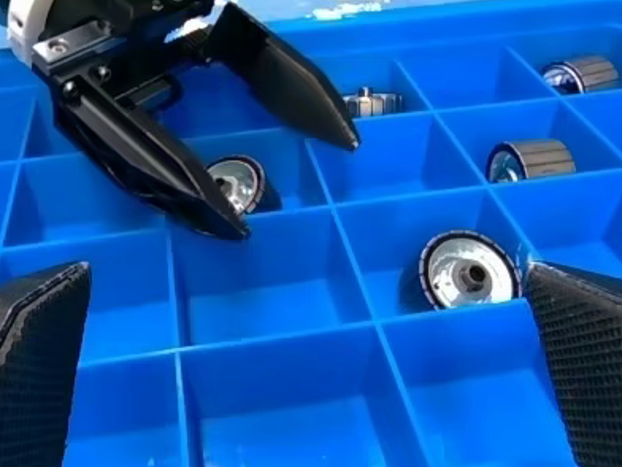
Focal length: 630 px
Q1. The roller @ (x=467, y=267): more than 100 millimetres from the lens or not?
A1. yes

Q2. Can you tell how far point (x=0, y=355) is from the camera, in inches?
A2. ~2.7 inches

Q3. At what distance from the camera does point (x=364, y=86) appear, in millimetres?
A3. ~278 millimetres

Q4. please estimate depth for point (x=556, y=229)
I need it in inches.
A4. ~9.0 inches

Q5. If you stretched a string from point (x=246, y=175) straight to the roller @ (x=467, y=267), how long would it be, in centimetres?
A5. ~8.3 centimetres

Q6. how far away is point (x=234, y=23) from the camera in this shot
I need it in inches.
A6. ~9.0 inches

